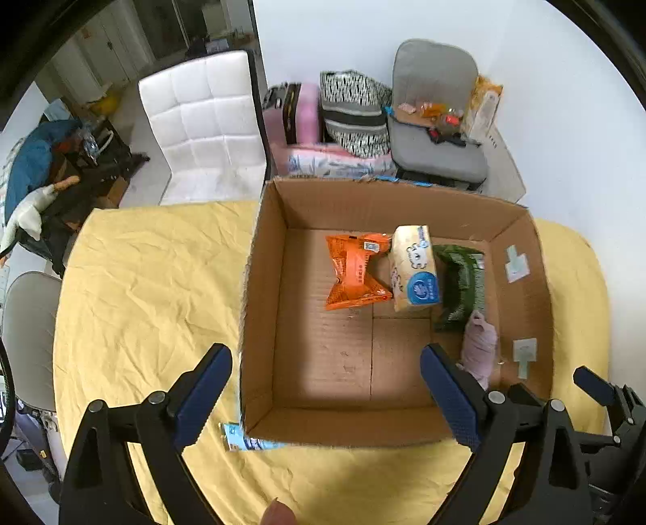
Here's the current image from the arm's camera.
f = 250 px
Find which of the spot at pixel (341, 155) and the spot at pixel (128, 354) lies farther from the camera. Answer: It's the spot at pixel (341, 155).
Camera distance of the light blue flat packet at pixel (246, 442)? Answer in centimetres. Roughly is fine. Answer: The depth is 24 centimetres.
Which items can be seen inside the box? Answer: There is an orange packet, a cream and blue pack with a cartoon animal, a dark green packet and a pale purple item.
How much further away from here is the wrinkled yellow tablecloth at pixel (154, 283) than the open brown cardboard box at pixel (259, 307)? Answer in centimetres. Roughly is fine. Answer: About 8 centimetres.
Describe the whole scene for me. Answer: A cardboard box holding a few packets sits on a table with a yellow cover, and dark robot grippers reach in from the bottom of the view. Chairs, bags and assorted clutter surround the table. The wall on the right is white.
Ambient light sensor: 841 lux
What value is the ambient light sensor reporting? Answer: The ambient light sensor is reporting 841 lux.
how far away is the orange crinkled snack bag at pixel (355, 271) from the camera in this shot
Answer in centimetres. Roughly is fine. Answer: Around 27 centimetres.
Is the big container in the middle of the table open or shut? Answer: It is open at the top.
